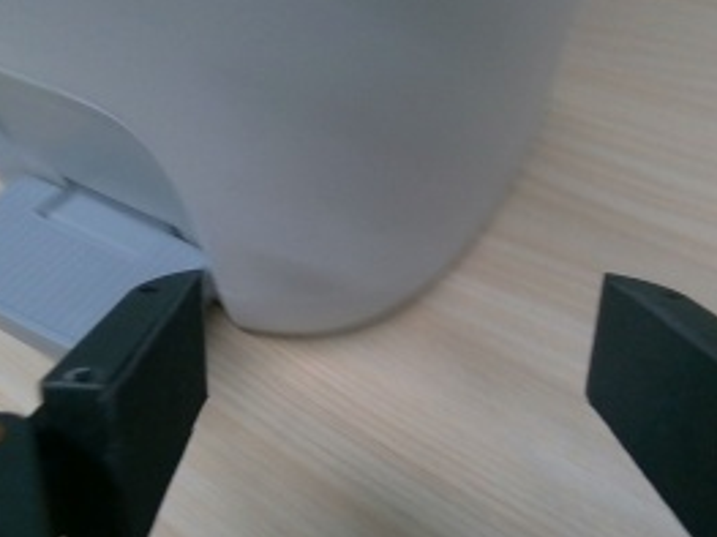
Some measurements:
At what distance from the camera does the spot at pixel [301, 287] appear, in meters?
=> The spot at pixel [301, 287] sits about 0.14 m away.
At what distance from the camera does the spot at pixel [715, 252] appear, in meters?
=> The spot at pixel [715, 252] sits about 0.18 m away.
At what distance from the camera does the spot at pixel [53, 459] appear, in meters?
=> The spot at pixel [53, 459] sits about 0.06 m away.
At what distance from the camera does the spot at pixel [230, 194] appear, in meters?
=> The spot at pixel [230, 194] sits about 0.11 m away.
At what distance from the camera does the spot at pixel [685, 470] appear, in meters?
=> The spot at pixel [685, 470] sits about 0.08 m away.
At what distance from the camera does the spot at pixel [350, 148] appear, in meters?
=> The spot at pixel [350, 148] sits about 0.11 m away.
